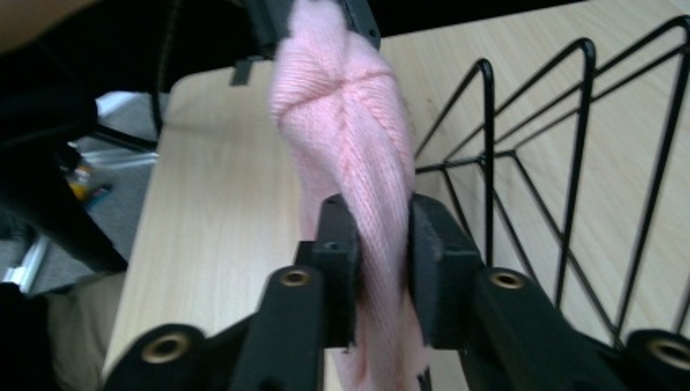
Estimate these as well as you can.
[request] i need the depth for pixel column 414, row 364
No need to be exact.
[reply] 0.11 metres
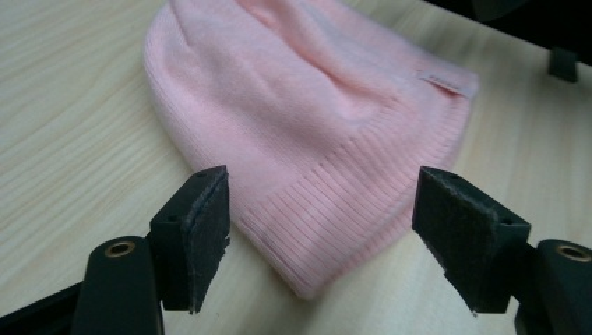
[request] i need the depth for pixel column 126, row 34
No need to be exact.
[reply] 0.22 metres
